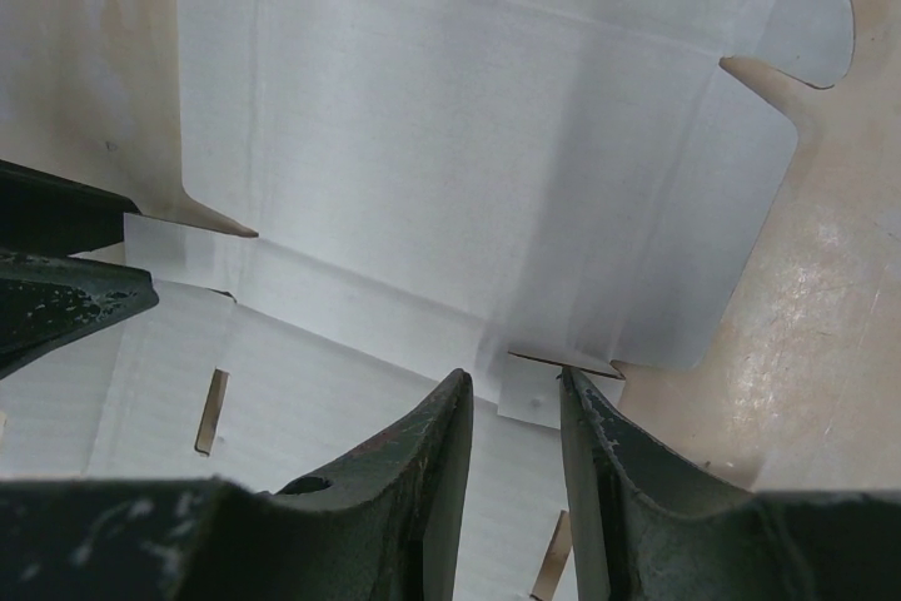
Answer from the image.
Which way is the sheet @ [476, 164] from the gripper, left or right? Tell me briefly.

Left, as far as I can tell.

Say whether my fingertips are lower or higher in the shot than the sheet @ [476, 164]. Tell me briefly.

The fingertips are lower in the shot.

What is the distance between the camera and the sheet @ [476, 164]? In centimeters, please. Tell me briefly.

14.0 centimeters or so.

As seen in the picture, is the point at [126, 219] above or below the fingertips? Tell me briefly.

The point at [126, 219] appears above the fingertips in the picture.

